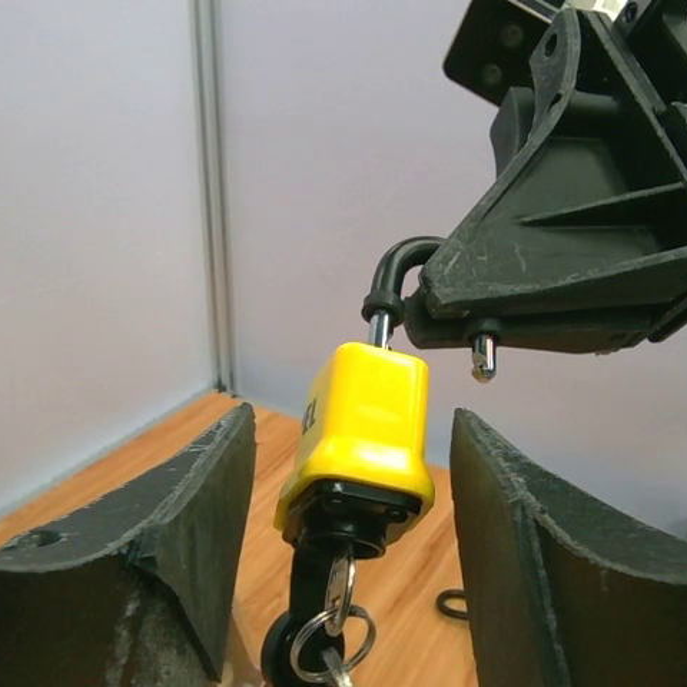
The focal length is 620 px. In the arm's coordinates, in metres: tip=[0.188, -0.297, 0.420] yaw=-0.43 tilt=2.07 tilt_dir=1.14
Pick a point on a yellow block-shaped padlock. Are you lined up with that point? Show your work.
Yellow block-shaped padlock: pixel (367, 408)
Going straight down, the gripper lands at: (353, 421)
Offset right in the image ≈ 0.003 m
Offset up in the image ≈ -0.016 m (measured parallel to the ground, though from here the point appears above the landing spot)
Image right, in the arm's axes = (cos(yaw), sin(yaw)) = (cos(-0.43), sin(-0.43)) = (0.909, -0.417)
Image up, in the arm's axes = (-sin(yaw), cos(yaw)) = (0.417, 0.909)
Move = offset right * image right + offset up * image up = 0.003 * (0.909, -0.417) + (-0.016) * (0.417, 0.909) = (-0.004, -0.016) m
Goal = tip + move = (0.188, -0.297) + (-0.004, -0.016) = (0.184, -0.313) m
Distance to move = sqrt((-0.004)^2 + (-0.016)^2) = 0.016 m
Lined up (within 0.02 m)? 0.016 < 0.02, so yes
